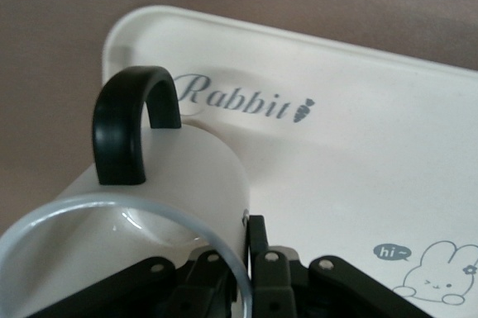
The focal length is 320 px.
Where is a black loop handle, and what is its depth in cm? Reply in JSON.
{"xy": [133, 121], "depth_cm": 10.6}
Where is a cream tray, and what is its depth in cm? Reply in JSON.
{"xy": [372, 154], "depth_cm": 19.6}
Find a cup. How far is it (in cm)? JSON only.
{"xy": [183, 170], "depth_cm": 13.7}
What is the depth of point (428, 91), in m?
0.18
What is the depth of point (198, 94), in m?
0.18
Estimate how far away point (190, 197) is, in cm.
12.4
